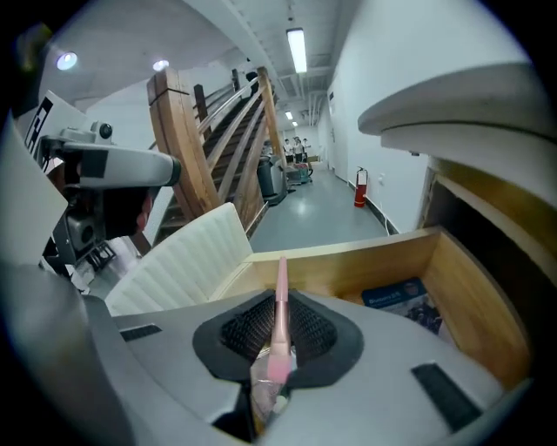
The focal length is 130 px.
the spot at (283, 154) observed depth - 98.1in
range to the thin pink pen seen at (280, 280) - 5.0in
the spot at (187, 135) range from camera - 18.1in
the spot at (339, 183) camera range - 102.9in
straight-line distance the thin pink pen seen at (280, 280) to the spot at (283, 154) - 110.5in
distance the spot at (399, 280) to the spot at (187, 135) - 34.3in
